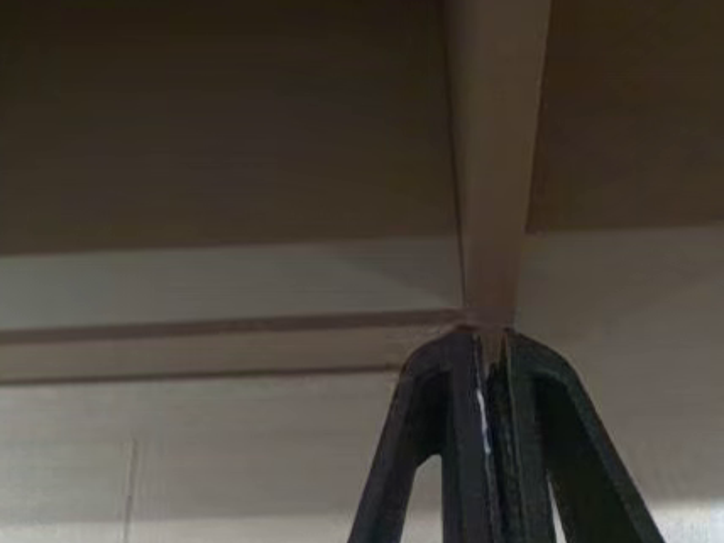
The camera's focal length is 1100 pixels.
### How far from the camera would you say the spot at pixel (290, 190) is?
0.899 meters

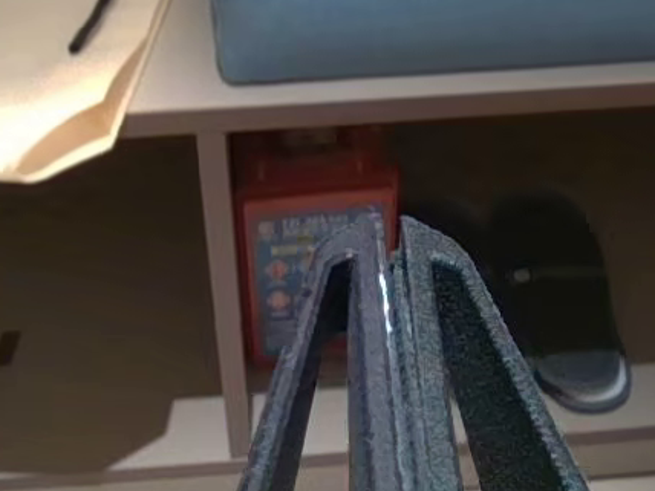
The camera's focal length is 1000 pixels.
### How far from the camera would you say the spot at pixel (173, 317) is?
0.985 meters

